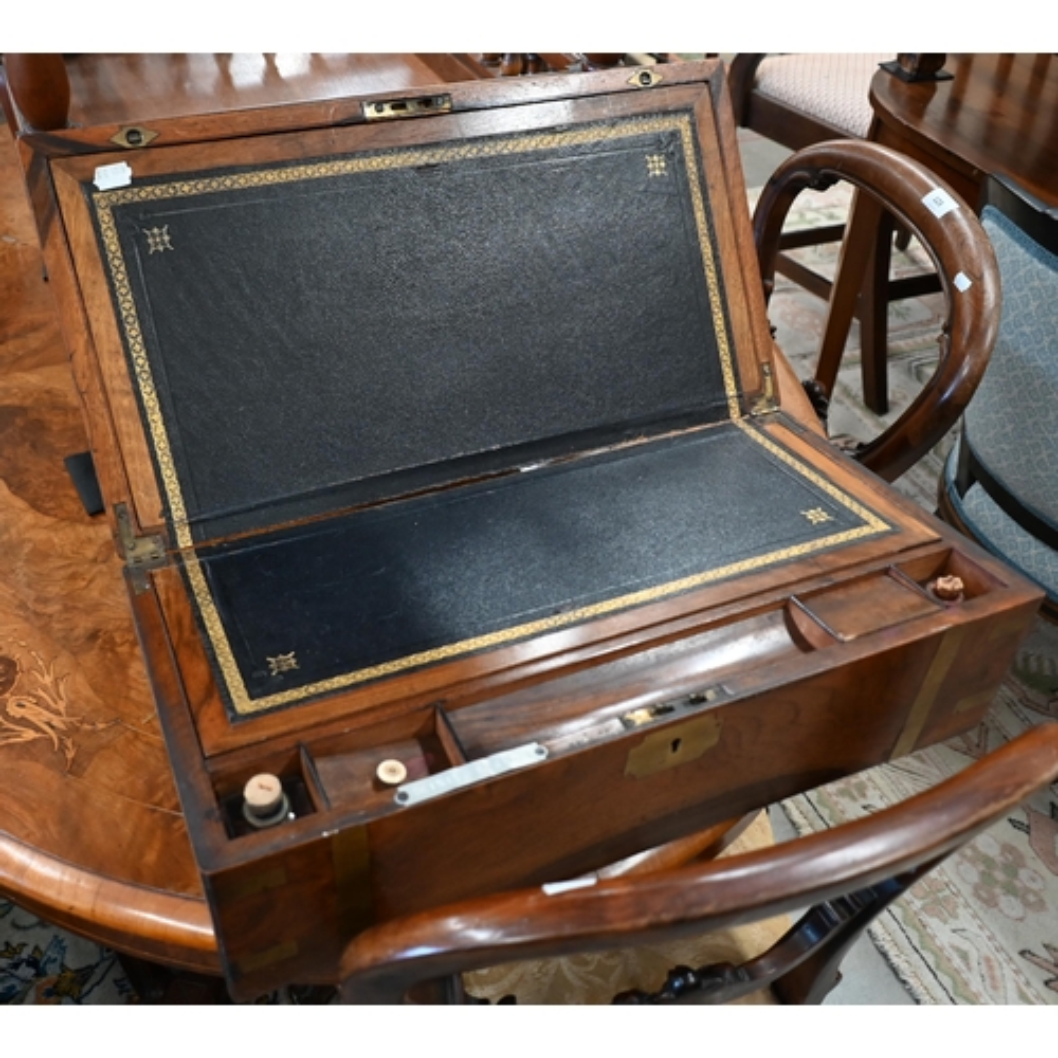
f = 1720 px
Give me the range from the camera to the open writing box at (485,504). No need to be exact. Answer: 106 cm
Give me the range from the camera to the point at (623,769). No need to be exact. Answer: 91 cm
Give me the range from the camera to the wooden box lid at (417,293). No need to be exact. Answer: 107 cm
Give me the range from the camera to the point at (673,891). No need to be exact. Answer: 76 cm
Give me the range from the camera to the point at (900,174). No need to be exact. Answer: 114 cm
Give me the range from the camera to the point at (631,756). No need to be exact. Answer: 91 cm
